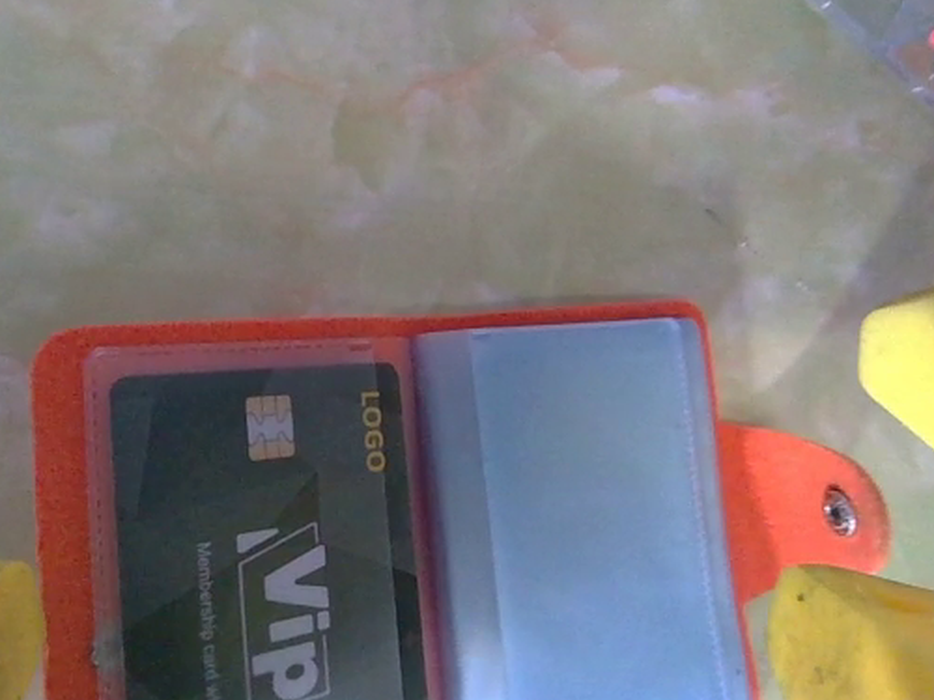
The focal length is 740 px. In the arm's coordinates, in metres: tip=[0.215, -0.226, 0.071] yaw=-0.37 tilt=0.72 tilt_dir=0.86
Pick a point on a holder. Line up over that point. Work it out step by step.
Holder: at (264, 336)
Going straight down, the gripper lands at: (341, 526)
Offset right in the image: about -0.015 m
Offset up in the image: about 0.034 m
Image right, in the arm's axes = (cos(yaw), sin(yaw)) = (cos(-0.37), sin(-0.37)) = (0.932, -0.362)
Image up, in the arm's axes = (-sin(yaw), cos(yaw)) = (0.362, 0.932)
Move = offset right * image right + offset up * image up = -0.015 * (0.932, -0.362) + 0.034 * (0.362, 0.932) = (-0.002, 0.037) m
Goal = tip + move = (0.215, -0.226) + (-0.002, 0.037) = (0.213, -0.189) m
Length of the move = sqrt((-0.002)^2 + 0.037^2) = 0.037 m
Already lined up (within 0.02 m)? 0.037 >= 0.02, so no
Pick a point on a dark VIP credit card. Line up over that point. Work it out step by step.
Dark VIP credit card: at (264, 592)
Going straight down, the gripper lands at: (341, 526)
Offset right in the image: about -0.013 m
Offset up in the image: about -0.010 m
Image right, in the arm's axes = (cos(yaw), sin(yaw)) = (cos(-0.37), sin(-0.37)) = (0.932, -0.362)
Image up, in the arm's axes = (-sin(yaw), cos(yaw)) = (0.362, 0.932)
Move = offset right * image right + offset up * image up = -0.013 * (0.932, -0.362) + (-0.010) * (0.362, 0.932) = (-0.016, -0.005) m
Goal = tip + move = (0.215, -0.226) + (-0.016, -0.005) = (0.199, -0.231) m
Length of the move = sqrt((-0.016)^2 + (-0.005)^2) = 0.017 m
Already lined up (within 0.02 m)? 0.017 < 0.02, so yes
